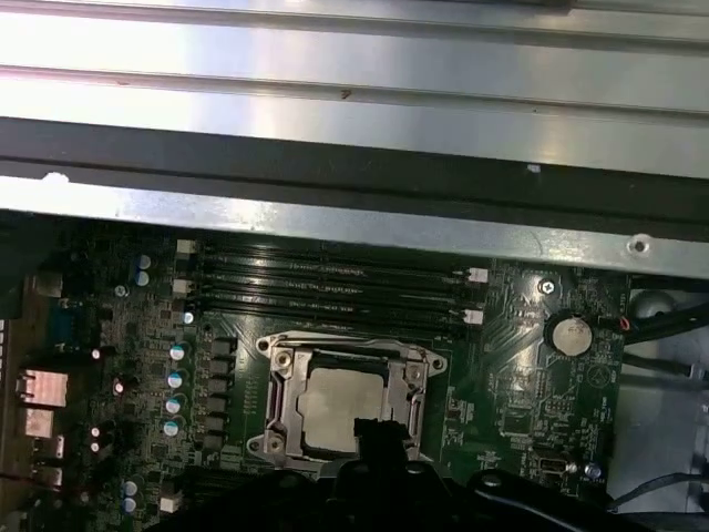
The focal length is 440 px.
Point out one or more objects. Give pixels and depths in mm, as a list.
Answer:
- cpu (330, 408): 233 mm

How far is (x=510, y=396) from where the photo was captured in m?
0.24

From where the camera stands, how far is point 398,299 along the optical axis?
0.23m

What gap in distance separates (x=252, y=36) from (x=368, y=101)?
80mm

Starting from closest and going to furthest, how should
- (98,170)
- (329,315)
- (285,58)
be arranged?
(98,170) → (329,315) → (285,58)

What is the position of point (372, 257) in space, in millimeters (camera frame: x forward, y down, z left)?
(236, -7, -10)

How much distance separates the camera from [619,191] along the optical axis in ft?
0.27

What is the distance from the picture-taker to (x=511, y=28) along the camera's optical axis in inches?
9.99

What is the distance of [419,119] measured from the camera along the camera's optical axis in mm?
260

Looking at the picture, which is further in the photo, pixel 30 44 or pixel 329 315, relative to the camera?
pixel 30 44

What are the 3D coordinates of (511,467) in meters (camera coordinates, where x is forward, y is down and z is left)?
(0.237, 0.106, -0.085)

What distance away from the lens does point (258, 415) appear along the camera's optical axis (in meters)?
0.24

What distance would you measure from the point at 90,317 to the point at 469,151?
9.41 inches

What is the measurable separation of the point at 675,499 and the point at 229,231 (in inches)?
11.61

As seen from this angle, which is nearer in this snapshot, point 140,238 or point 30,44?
point 140,238

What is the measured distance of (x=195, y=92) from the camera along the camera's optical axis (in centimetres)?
26.6

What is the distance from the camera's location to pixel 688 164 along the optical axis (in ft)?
0.83

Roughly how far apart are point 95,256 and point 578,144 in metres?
0.29
